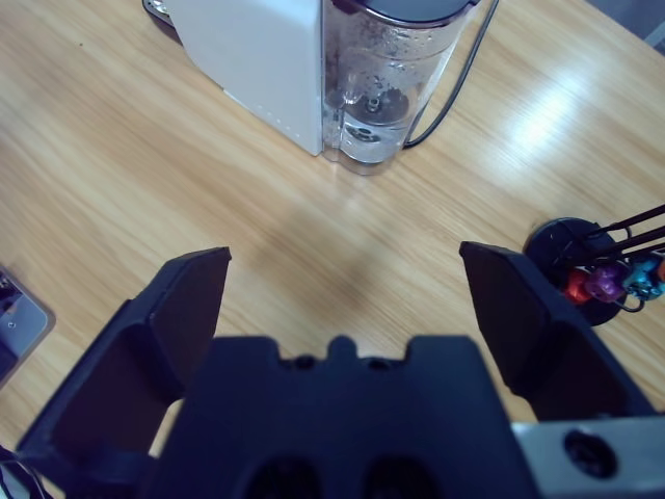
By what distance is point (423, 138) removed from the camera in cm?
33.2

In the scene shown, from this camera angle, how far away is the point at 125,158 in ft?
1.012

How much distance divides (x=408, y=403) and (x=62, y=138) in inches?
16.63

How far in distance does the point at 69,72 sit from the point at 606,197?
1.987 ft

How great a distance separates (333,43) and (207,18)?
12.4cm

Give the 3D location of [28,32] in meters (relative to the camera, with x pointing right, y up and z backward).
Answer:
(-0.366, 0.270, -0.333)

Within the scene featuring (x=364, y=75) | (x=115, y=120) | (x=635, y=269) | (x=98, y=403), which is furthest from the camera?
(x=115, y=120)

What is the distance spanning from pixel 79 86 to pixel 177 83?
0.105 m

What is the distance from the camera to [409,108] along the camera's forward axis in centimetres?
23.6

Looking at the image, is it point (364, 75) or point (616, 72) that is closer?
point (364, 75)

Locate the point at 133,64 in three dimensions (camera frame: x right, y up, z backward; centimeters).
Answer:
(-22.7, 21.7, -33.1)

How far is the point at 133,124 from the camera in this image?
317 millimetres

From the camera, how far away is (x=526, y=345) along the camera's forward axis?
0.080 meters

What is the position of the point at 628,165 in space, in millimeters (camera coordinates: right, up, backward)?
(330, 113, -347)

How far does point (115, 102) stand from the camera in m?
0.321

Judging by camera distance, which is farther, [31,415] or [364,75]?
[31,415]

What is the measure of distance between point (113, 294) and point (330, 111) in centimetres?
25.4

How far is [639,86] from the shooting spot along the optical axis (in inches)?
14.70

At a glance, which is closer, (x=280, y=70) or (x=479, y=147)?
(x=280, y=70)

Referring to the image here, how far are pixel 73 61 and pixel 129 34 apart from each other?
68 mm

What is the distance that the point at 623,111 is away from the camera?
1.191 ft

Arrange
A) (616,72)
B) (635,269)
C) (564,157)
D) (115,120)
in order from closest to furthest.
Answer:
(635,269)
(115,120)
(564,157)
(616,72)

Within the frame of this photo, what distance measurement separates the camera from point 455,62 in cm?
35.9
